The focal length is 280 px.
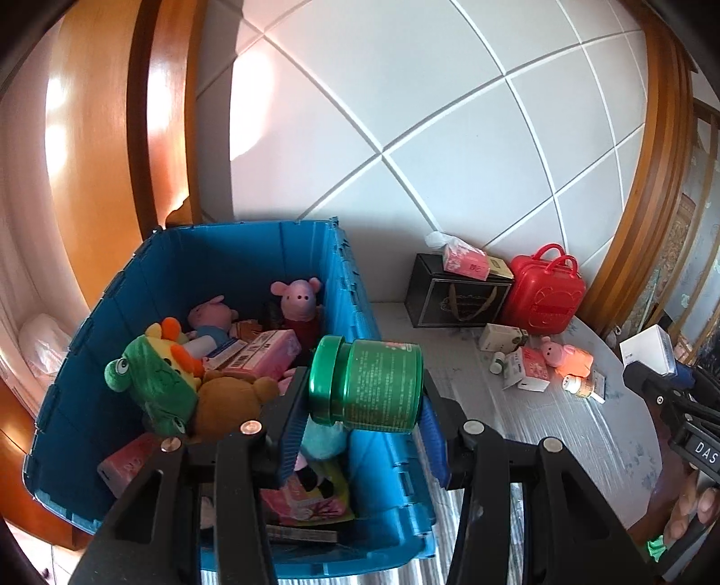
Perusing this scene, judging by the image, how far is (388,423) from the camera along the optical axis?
0.323 feet

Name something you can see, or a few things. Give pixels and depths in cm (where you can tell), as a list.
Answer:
- green jar (367, 387): 9.8 cm
- blue crate (360, 288)

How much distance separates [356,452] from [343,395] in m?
0.225

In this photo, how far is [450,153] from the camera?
23.55 inches

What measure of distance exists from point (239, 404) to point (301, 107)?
1.934 ft

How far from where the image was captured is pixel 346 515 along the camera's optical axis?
275 mm

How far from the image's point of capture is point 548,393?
611 mm

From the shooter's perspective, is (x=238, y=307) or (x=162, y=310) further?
(x=238, y=307)

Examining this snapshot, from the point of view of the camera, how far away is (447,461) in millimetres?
66

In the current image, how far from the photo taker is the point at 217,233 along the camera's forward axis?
0.520 m

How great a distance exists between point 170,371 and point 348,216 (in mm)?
546

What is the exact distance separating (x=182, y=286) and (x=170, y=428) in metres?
0.401

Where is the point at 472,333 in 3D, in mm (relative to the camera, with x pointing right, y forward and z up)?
(341, 779, -86)

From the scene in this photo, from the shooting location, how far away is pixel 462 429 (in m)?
0.075

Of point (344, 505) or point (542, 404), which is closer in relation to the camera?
point (344, 505)

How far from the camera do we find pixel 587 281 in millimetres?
967

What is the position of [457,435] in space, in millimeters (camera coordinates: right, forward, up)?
(30, 74, -40)

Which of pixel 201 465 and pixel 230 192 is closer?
pixel 201 465
